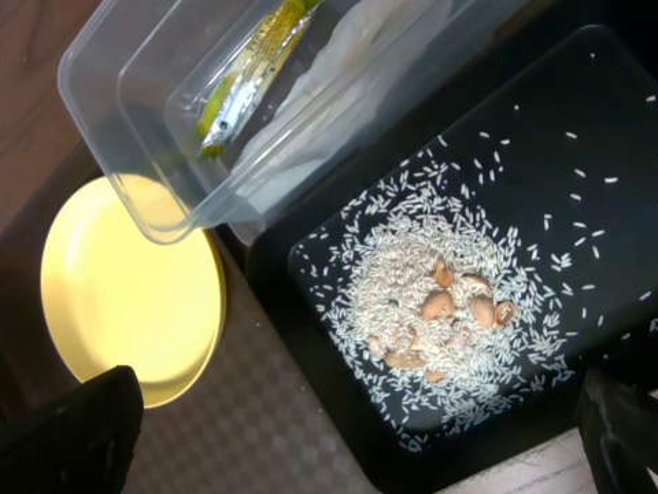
would 10 centimeters of forward travel leave the gripper short of the yellow plate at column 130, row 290
A. No
B. Yes
B. Yes
is the yellow plate on the gripper's right side
A. No
B. Yes
A. No
